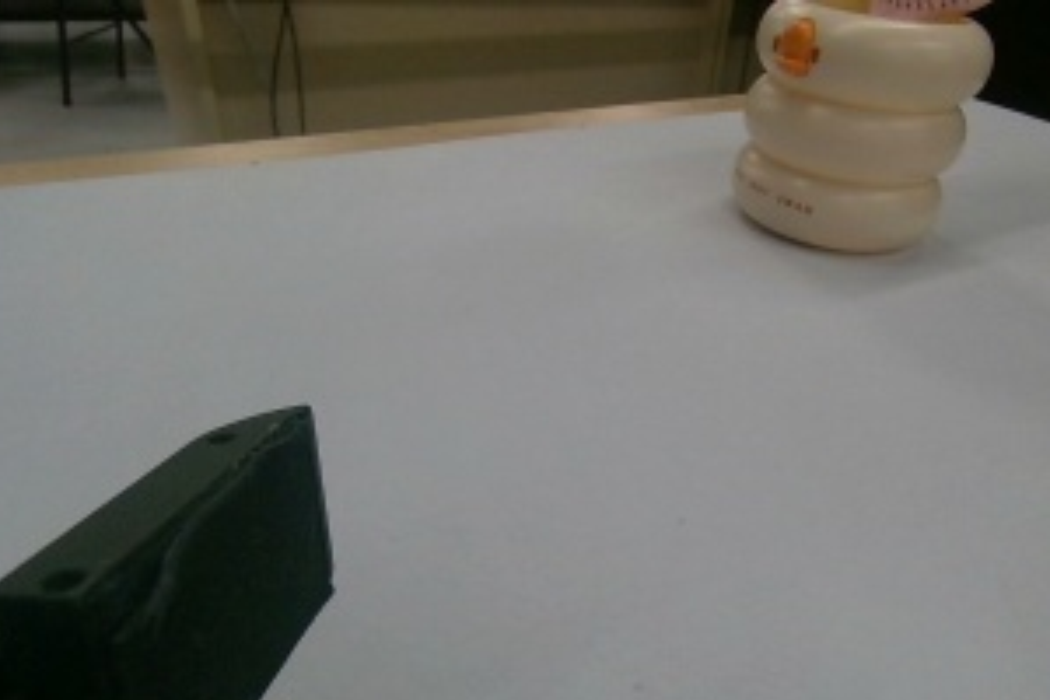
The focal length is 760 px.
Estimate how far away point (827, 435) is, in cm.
24.2
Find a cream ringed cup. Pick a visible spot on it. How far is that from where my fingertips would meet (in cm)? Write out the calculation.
Where the fingertips would meet: at (687, 434), depth ≈ 11.2 cm
Cream ringed cup: at (859, 134), depth ≈ 32.4 cm
Ahead = object depth − fingertip depth = 32.4 − 11.2 = 21.2 cm
Right of the fingertips ≈ 9.3 cm
Down from the fingertips ≈ -12.4 cm
Total distance = √(ahead² + right² + down²) = √(21.2² + 9.3² + (-12.4)²) = 26.3 cm
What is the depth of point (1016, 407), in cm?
26.7
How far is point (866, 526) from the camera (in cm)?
21.0
